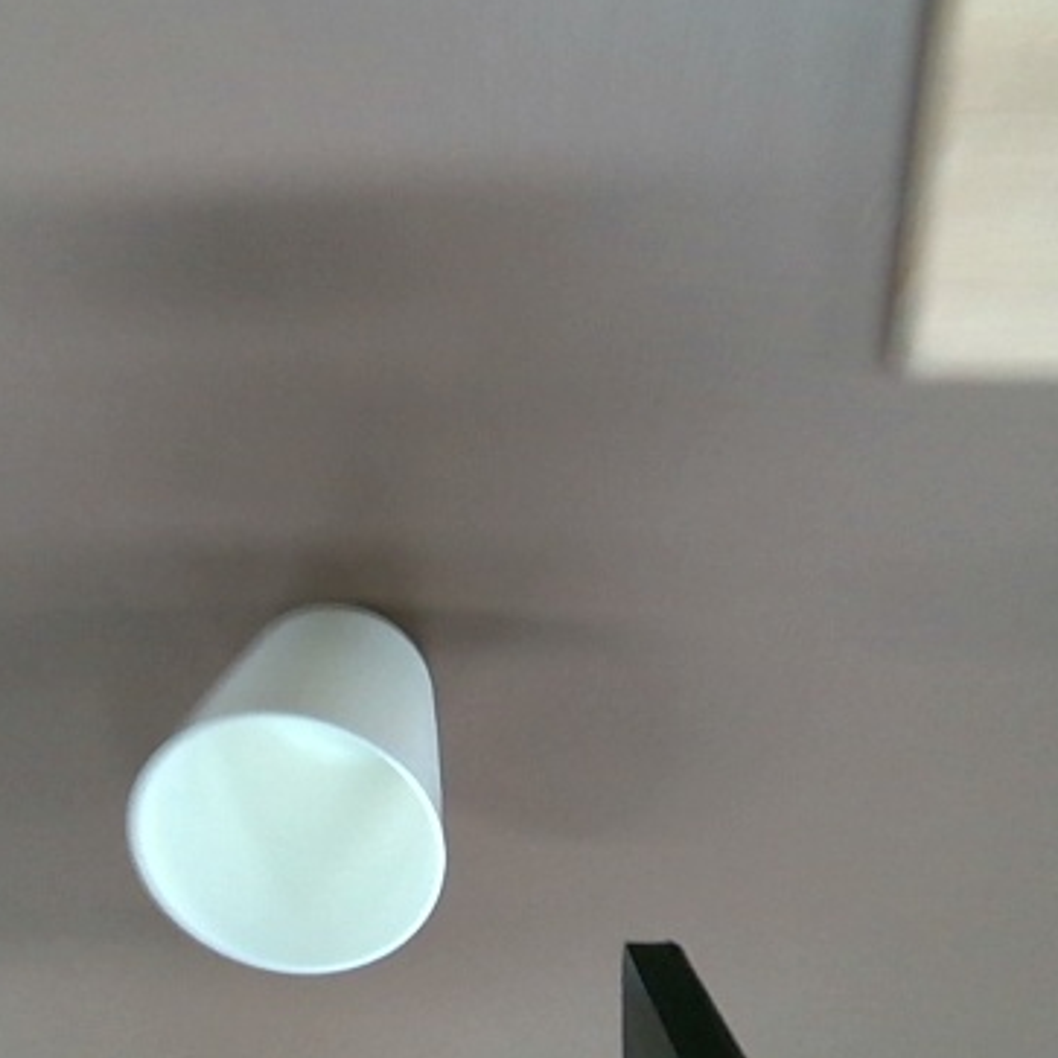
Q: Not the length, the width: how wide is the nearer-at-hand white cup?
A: About 74 mm.
